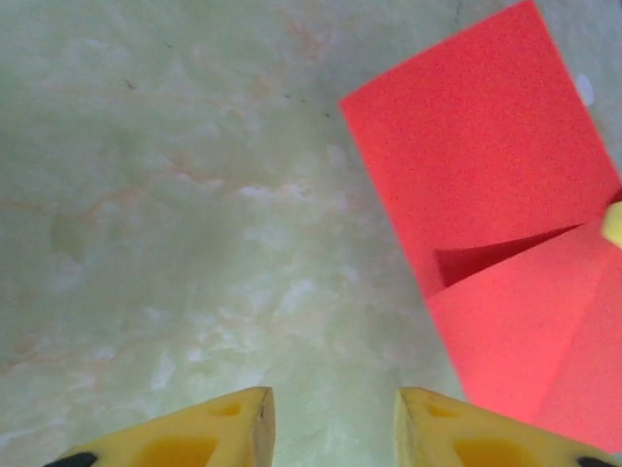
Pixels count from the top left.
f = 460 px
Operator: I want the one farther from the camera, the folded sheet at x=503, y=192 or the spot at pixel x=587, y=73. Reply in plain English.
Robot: In terms of distance to the camera, between the folded sheet at x=503, y=192 and the spot at pixel x=587, y=73 the larger belongs to the spot at pixel x=587, y=73.
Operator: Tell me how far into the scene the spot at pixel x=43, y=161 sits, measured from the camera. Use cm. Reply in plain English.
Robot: The spot at pixel x=43, y=161 lies at roughly 18.1 centimetres from the camera.
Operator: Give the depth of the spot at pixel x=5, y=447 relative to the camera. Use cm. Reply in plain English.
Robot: Seen from the camera, the spot at pixel x=5, y=447 lies at a depth of 15.6 centimetres.
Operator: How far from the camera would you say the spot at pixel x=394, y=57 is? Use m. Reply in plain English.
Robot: The distance between the lens and the spot at pixel x=394, y=57 is 0.308 metres.
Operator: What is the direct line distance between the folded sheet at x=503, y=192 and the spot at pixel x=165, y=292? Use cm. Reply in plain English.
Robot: The estimated distance from the spot at pixel x=165, y=292 to the folded sheet at x=503, y=192 is 15.4 centimetres.
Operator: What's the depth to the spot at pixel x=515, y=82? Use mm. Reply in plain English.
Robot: The estimated depth of the spot at pixel x=515, y=82 from the camera is 198 millimetres.
